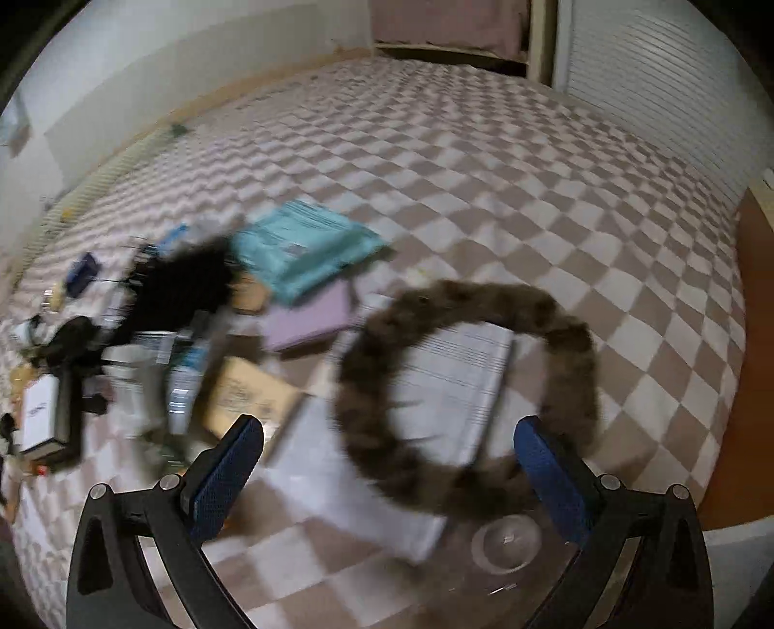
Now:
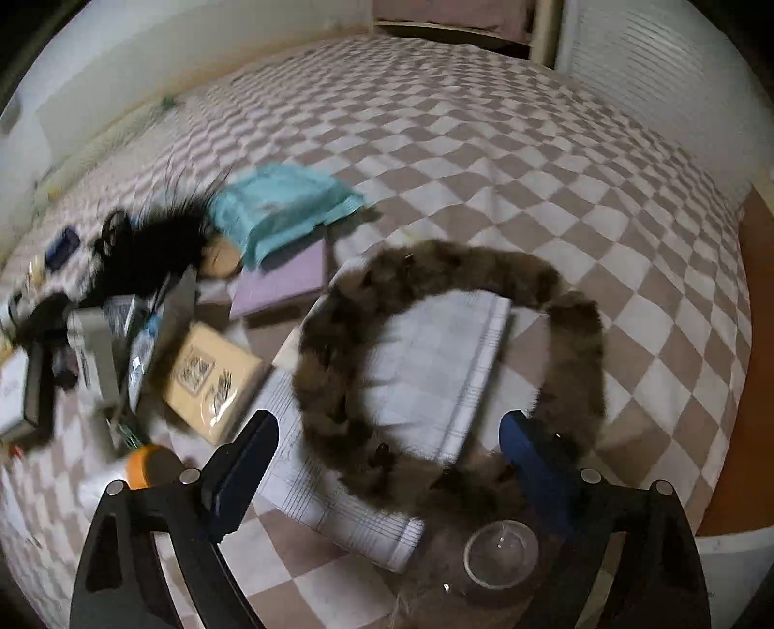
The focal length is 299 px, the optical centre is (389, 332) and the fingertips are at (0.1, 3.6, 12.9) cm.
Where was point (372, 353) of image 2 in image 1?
[395, 381]
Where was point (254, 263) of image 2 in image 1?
[283, 300]
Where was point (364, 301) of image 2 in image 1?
[388, 336]
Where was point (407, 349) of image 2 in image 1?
[424, 376]
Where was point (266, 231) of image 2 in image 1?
[292, 270]
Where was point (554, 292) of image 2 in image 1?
[552, 318]
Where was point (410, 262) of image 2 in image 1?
[425, 301]
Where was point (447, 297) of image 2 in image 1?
[457, 330]
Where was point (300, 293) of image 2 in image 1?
[329, 330]
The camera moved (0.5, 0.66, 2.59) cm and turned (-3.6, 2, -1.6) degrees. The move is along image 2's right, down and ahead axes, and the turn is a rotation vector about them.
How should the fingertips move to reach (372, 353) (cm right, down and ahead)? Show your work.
Same point in image 1: (395, 381)
Lens distortion: small
With the camera's turn undone = (395, 381) rotated by (3.6, -2, 1.6) degrees = (383, 362)
Disparity in x = 383 - 372 = 11 px
Pixels from centre = 383 - 389 = -6 px
Depth = (focal length * move right - pixels from centre * move ahead) / disparity = (299 * 0.5 - (-6) * 2.59) / 11 = (149.5 - (-15.54)) / 11 = 165.04 / 11 = 15.0 cm
Right of the camera = (x - centre x) * depth / focal length = (372 - 389) * 15.0 / 299 = -0.9 cm
Down from the camera = (y - centre y) * depth / focal length = (353 - 332) * 15.0 / 299 = 1.1 cm
From the fingertips = (right, down, depth) - fingertips = (-0.9, 1.1, 15.0) - (0.1, 3.6, 12.9) = (-1.0, -2.5, 2.1) cm
Between the fingers? no
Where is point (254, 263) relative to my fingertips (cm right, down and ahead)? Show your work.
Same point in image 1: (283, 300)
Lens distortion: too large to triangulate
Estimated depth: about 17.7 cm
Right of the camera: about -8.8 cm
Down from the camera: about -4.5 cm
From the fingertips = (right, down, depth) - fingertips = (-8.8, -4.5, 17.7) - (0.1, 3.6, 12.9) = (-8.9, -8.1, 4.8) cm
Between the fingers? no
